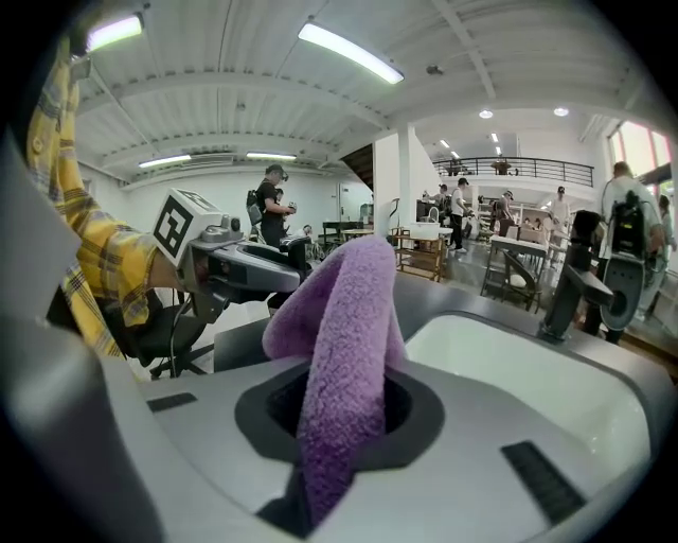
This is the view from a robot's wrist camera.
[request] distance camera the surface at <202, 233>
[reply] 14.0 centimeters, roughly.
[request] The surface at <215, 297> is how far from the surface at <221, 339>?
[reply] They're about 8.5 centimeters apart.
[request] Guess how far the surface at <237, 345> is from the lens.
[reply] Estimated at 19.3 centimeters.
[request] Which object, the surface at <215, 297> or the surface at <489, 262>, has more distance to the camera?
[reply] The surface at <489, 262>, I'd say.
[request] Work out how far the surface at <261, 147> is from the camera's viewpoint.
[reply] 290.7 centimeters, roughly.
